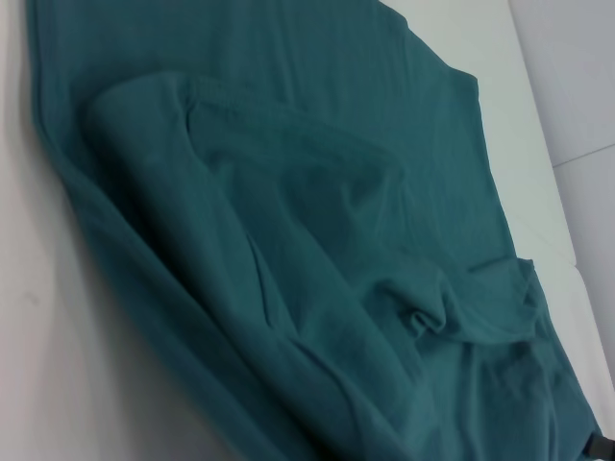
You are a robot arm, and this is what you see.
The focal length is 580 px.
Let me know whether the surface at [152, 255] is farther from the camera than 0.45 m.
No

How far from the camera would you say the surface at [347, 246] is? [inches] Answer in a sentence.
Seen from the camera, the surface at [347, 246] lies at a depth of 13.0 in.

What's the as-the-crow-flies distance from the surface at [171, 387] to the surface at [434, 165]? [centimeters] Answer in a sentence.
Going straight from the surface at [171, 387] to the surface at [434, 165] covers 35.6 cm.

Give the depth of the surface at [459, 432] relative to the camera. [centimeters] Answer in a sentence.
In camera coordinates, the surface at [459, 432] has a depth of 37.1 cm.

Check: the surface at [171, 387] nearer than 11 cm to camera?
No

